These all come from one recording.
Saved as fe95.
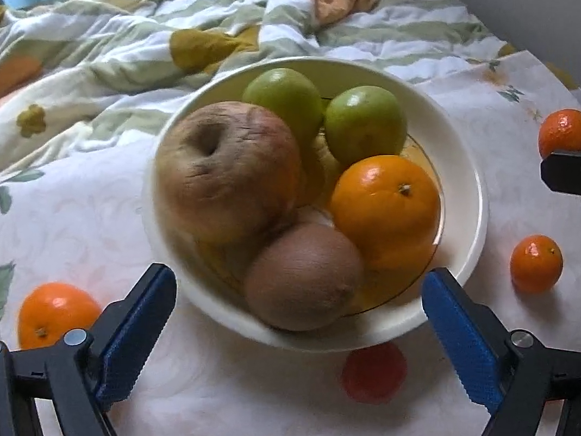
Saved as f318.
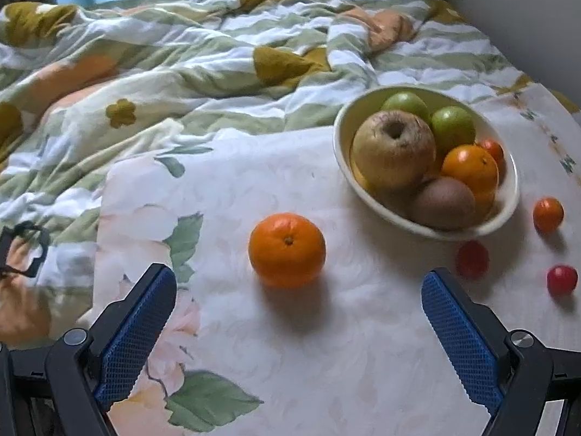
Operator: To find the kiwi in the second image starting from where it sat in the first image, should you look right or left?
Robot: right
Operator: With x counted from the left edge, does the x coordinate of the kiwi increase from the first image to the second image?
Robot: yes
